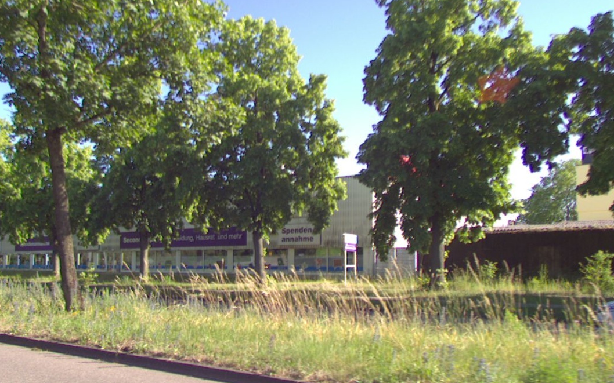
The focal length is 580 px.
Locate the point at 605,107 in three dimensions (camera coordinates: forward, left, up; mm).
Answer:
(25017, -11337, 3052)

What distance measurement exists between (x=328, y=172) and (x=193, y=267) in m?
18.5

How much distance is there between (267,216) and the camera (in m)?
32.0

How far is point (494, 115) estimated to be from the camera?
2604cm

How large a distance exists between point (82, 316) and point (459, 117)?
19.8 meters

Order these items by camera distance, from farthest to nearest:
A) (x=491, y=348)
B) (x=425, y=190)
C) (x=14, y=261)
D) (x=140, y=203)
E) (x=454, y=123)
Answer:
(x=14, y=261) > (x=140, y=203) > (x=454, y=123) > (x=425, y=190) > (x=491, y=348)

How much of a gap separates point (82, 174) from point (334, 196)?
64.0 ft

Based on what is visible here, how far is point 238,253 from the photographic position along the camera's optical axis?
4584cm

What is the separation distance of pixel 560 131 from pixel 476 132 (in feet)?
10.5

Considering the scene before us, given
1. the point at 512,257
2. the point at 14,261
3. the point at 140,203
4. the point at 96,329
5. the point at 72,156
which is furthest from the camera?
the point at 14,261

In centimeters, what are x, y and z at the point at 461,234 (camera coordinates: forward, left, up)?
(2982, -741, -212)

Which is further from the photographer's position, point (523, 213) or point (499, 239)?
point (499, 239)

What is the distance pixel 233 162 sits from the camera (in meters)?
33.2

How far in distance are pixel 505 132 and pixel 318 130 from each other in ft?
33.0

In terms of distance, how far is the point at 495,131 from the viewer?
88.3ft

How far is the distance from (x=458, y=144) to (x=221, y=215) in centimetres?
1606

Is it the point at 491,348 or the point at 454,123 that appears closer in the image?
the point at 491,348

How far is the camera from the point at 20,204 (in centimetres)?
3942

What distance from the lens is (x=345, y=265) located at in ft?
131

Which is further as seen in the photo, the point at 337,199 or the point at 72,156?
the point at 72,156

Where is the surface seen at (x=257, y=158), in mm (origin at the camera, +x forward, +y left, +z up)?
(30144, 2616, 1652)

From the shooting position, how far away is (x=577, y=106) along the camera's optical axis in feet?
88.1

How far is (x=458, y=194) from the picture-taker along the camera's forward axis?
25414mm
